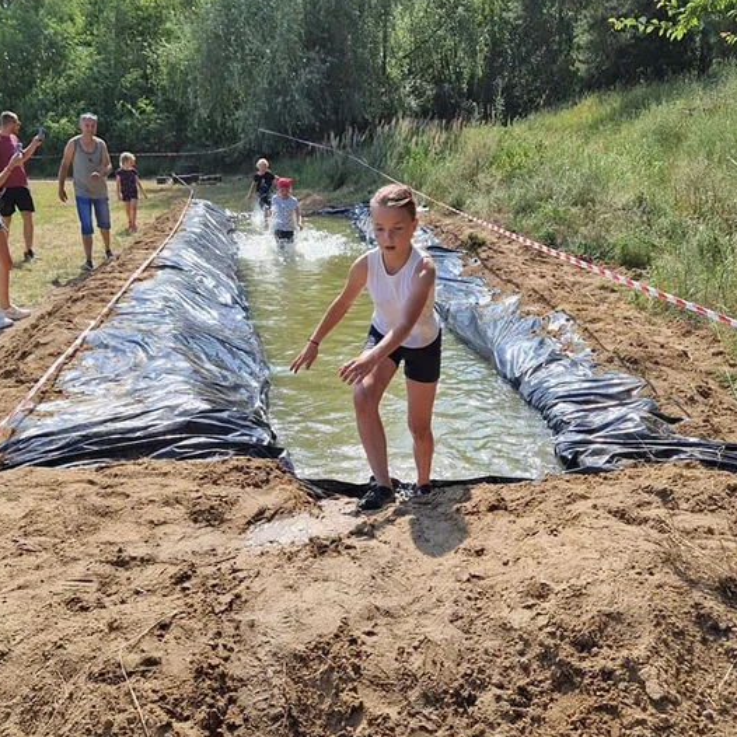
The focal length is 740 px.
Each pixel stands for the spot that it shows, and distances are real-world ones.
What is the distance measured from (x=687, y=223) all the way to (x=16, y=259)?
8505mm

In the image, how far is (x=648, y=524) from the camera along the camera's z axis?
3293 mm

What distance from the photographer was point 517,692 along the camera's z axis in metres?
2.46

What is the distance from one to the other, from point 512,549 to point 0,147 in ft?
25.9

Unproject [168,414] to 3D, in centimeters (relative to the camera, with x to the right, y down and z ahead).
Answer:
(-128, 29, 468)

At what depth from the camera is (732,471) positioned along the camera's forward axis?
4088 millimetres

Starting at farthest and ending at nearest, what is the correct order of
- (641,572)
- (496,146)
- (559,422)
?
(496,146), (559,422), (641,572)

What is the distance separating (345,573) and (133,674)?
3.04ft

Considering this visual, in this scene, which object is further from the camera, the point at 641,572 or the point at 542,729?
the point at 641,572

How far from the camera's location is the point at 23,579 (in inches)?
122

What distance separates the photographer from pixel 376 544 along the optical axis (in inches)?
130

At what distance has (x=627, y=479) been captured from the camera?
3.96 metres

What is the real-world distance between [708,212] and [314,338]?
678cm

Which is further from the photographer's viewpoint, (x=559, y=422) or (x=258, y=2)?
(x=258, y=2)

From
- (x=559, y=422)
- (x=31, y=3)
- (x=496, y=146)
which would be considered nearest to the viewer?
(x=559, y=422)

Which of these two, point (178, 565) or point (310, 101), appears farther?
point (310, 101)

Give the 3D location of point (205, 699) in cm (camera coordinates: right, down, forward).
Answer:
(-55, 112, 244)

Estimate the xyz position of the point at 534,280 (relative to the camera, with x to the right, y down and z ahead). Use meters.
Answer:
(1.79, -0.94, 8.05)

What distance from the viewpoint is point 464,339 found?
25.0ft

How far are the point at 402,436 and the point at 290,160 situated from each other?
17234 millimetres

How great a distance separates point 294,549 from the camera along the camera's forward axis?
10.7 feet

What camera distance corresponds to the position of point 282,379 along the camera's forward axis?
6.42 m

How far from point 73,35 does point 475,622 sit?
104ft
